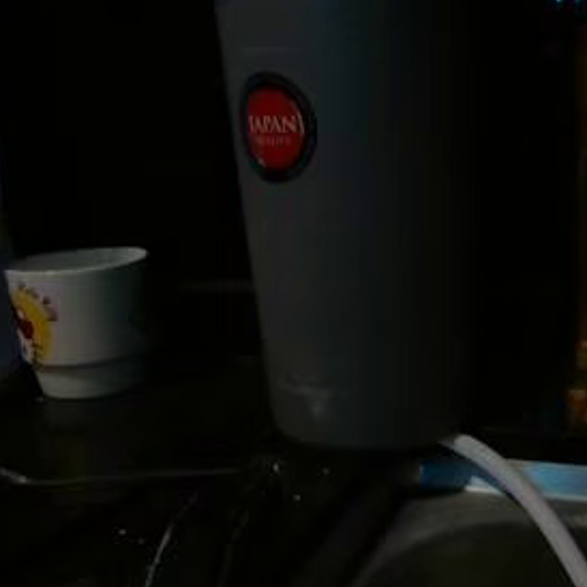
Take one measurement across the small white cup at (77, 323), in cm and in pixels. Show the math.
Real size ≈ 7.1 cm
Edge pixels: (18, 328), (139, 319)
Size in pixels = √((139 - 18)² + (328 - 319)²) = 121 px
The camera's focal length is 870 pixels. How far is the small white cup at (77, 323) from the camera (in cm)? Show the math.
Distance = focal length × real size / size in pixels = 870 × 7.1 / 121 = 51.0 cm
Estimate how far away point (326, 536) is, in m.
0.38
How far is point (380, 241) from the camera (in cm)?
39.9
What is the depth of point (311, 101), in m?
0.38
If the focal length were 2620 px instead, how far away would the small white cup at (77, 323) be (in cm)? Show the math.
Distance = focal length × real size / size in pixels = 2620 × 7.1 / 121 = 153.7 cm
